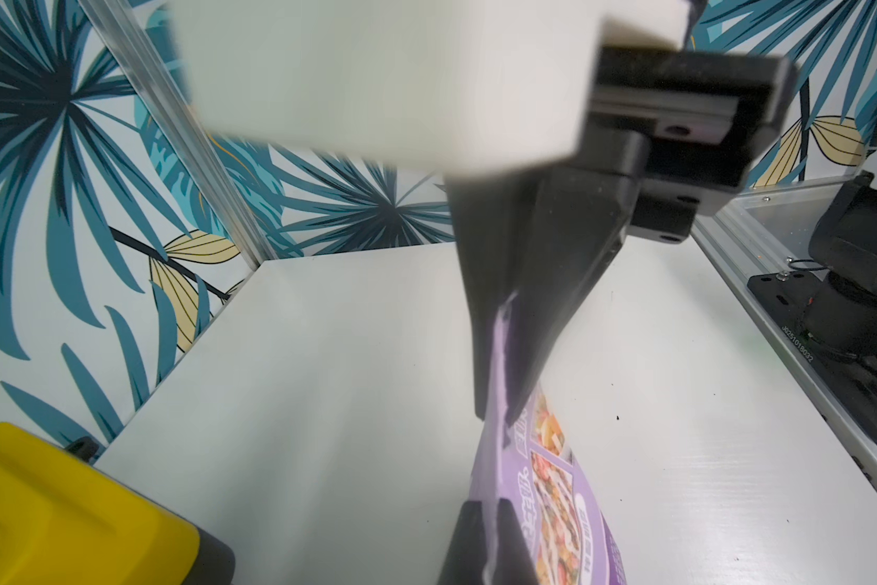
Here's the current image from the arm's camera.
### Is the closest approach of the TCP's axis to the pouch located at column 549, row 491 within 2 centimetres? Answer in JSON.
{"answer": false}

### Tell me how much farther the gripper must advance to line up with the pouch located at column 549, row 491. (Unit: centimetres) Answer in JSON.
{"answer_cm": 3.2}

